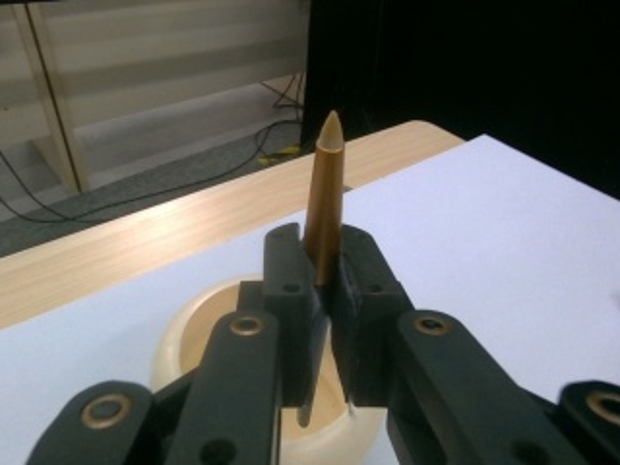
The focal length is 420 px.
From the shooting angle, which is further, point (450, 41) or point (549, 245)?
point (450, 41)

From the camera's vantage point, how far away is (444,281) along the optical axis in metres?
0.361

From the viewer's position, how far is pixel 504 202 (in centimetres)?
46.4

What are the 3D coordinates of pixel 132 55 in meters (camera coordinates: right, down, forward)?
(-0.564, -0.564, 1.288)

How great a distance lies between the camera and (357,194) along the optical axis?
441 millimetres

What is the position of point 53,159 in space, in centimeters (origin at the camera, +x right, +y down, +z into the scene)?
(-85.4, -24.2, 132.6)

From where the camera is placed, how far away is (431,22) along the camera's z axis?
3.911 ft

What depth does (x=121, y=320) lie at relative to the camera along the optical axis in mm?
286

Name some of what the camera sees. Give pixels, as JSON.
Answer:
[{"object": "brown-handled brush", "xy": [324, 198]}]

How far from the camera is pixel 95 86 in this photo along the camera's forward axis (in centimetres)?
125.7

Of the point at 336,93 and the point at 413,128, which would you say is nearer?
the point at 413,128

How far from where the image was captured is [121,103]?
1.344m

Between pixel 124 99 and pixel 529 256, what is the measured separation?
52.58 inches

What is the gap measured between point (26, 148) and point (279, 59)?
39.96 inches

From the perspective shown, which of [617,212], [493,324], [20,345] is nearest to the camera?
[20,345]

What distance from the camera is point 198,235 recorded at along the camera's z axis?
393 millimetres

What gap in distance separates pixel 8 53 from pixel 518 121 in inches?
52.03

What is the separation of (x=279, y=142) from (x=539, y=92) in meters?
1.113
